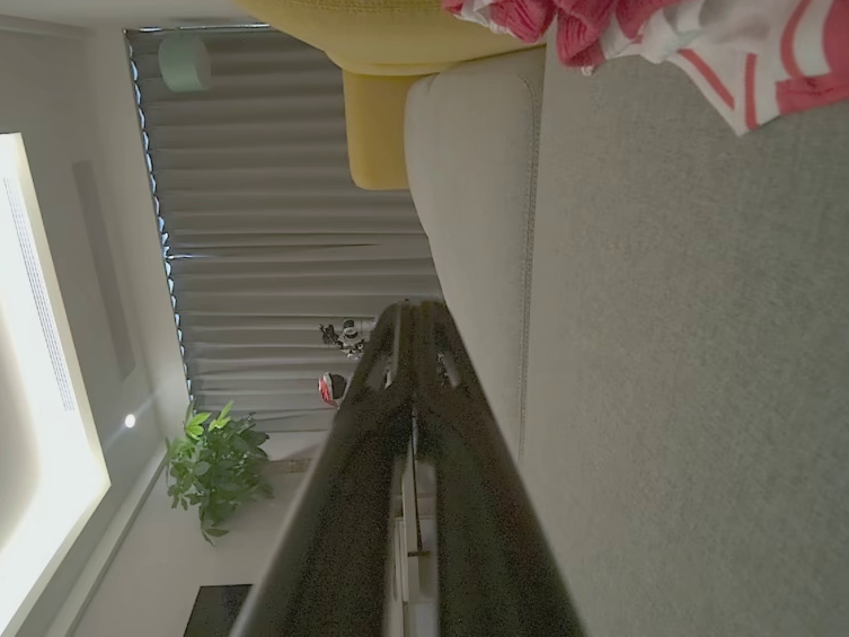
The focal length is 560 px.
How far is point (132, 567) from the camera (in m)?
3.30
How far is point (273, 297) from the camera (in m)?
4.11
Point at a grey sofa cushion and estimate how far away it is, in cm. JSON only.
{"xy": [492, 246], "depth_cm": 71.3}
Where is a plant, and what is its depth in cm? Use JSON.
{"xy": [215, 454], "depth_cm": 358.4}
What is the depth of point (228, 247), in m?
3.98
